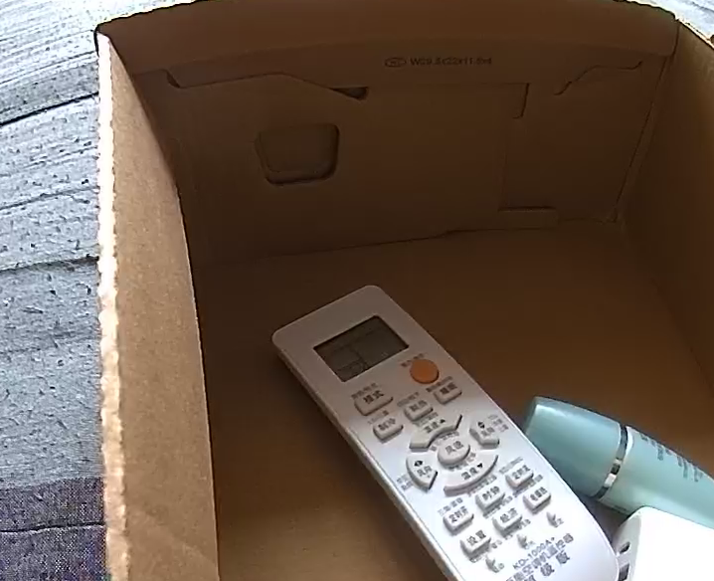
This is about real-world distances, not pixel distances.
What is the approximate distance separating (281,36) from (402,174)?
0.075m

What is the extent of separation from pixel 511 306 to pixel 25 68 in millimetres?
350

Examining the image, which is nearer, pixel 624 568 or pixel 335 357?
pixel 624 568

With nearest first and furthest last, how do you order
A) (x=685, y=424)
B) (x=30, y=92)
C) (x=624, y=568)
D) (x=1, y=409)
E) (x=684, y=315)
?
1. (x=624, y=568)
2. (x=1, y=409)
3. (x=685, y=424)
4. (x=684, y=315)
5. (x=30, y=92)

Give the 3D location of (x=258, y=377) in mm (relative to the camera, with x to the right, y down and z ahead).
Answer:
(-35, 31, 212)

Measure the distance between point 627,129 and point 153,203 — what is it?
20.7 cm

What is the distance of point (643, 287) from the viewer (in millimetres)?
262

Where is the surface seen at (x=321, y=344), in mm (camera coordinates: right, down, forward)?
(-12, 19, 209)

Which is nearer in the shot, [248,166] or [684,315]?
[248,166]

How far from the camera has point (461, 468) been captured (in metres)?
0.174

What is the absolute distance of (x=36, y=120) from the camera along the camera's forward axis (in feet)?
1.050

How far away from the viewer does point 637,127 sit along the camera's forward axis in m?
0.247

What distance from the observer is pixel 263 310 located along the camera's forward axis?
231 millimetres

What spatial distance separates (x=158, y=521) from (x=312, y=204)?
17.2 centimetres

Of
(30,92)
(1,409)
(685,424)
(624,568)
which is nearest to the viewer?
(624,568)

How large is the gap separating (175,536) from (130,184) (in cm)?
7.7

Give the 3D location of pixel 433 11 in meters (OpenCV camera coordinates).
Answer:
(0.031, -0.095, 0.194)

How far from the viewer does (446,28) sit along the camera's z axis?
19.9 cm

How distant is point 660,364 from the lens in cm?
23.5

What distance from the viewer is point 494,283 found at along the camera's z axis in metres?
0.251

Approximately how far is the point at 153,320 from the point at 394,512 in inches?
4.33

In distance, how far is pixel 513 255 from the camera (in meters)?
0.263

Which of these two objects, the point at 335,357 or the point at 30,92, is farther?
the point at 30,92
